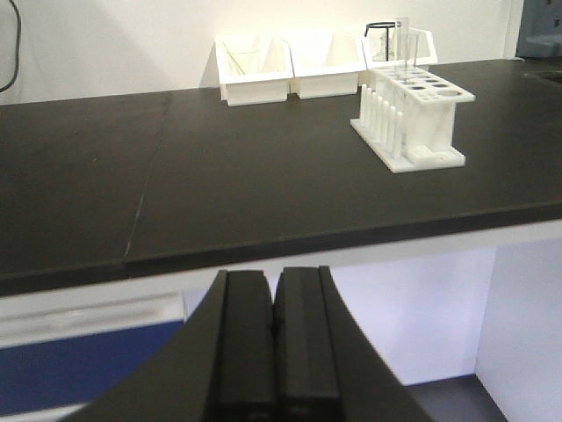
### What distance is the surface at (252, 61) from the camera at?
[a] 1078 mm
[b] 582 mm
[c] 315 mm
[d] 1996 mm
a

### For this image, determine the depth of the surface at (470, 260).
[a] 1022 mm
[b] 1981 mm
a

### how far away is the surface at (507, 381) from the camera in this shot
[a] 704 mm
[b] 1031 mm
b

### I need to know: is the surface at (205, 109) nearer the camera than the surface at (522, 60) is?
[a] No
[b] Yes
b

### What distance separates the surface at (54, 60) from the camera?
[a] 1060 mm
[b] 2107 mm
a

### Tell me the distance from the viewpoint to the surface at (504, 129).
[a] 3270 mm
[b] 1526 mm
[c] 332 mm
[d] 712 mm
d

